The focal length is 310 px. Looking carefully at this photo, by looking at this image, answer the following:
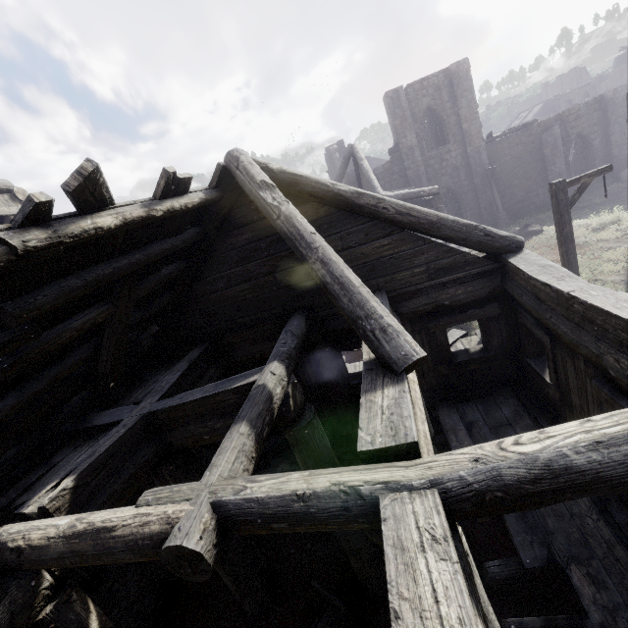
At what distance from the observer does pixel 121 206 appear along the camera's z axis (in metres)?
3.62

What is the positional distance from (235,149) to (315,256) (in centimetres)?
287

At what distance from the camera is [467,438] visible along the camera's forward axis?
19.7ft

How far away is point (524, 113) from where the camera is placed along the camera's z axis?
2021 inches

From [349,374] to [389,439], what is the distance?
17.3 feet

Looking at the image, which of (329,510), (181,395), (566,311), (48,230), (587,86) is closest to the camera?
(329,510)

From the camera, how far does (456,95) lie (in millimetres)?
22750

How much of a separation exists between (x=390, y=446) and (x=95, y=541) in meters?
2.63

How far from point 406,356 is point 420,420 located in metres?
0.67

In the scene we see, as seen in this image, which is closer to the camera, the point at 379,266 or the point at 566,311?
the point at 566,311

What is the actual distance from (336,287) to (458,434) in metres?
4.42

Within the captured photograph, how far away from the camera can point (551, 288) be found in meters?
4.19

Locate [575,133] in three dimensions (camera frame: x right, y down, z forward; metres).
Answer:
(19.65, -13.53, 23.59)

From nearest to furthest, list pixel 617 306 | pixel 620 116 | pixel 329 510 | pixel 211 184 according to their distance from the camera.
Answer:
pixel 329 510, pixel 617 306, pixel 211 184, pixel 620 116

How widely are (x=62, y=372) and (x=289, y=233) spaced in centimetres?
355

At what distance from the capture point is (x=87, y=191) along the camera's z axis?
3010mm

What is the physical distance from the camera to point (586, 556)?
389cm

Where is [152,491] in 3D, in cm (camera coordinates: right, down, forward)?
(-148, 163, 288)

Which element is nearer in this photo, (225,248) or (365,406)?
(365,406)

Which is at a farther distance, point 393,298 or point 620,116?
point 620,116

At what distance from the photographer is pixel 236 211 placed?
20.1ft

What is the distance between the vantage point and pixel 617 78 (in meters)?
58.9

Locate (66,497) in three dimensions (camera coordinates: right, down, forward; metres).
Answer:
(-2.83, 2.10, 3.59)
